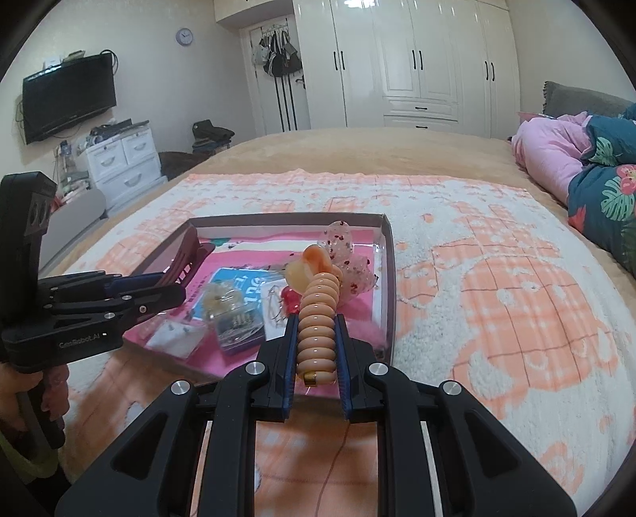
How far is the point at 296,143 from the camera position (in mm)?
1039

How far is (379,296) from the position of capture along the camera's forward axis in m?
0.23

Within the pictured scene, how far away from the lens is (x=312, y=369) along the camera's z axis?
92 mm

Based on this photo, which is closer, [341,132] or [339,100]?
[341,132]

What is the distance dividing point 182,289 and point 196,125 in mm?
2533

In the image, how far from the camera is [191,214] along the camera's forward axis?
464 millimetres

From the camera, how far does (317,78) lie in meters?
2.04

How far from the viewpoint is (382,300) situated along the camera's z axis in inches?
8.71

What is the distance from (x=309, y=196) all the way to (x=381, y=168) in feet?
0.85

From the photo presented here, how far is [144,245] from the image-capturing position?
0.38 meters

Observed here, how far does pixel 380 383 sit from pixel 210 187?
2.194ft

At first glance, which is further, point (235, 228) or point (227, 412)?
point (235, 228)

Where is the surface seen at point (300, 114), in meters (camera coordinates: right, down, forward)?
(-0.201, -1.909, 2.760)

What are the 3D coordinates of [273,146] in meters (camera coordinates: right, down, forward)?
(-0.197, -0.535, 1.040)

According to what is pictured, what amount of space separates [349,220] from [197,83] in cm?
271.3

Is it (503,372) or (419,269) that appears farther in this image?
(419,269)

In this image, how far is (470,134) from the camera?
1.91 m
